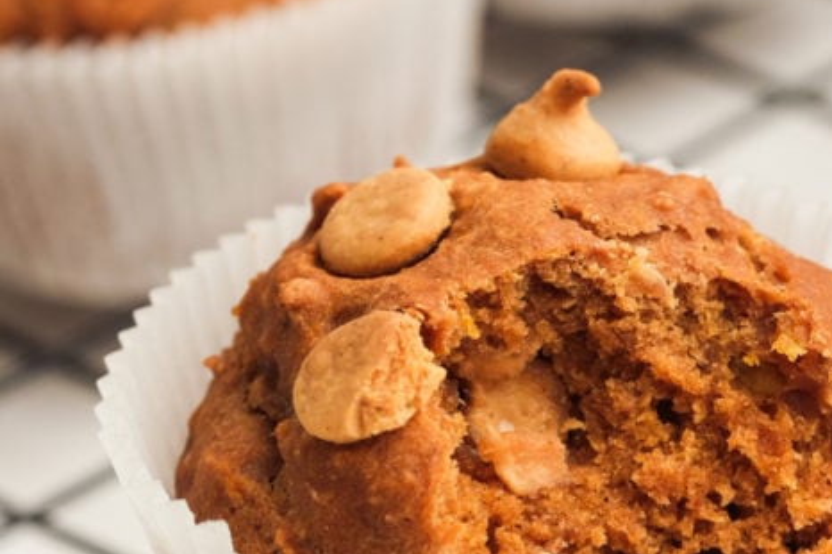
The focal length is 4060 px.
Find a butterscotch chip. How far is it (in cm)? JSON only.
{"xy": [365, 377], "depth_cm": 31.9}
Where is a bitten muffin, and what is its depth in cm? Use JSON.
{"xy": [570, 495], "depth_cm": 33.3}
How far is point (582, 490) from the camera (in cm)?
33.4
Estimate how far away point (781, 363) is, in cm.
33.3
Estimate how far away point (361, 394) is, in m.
0.32
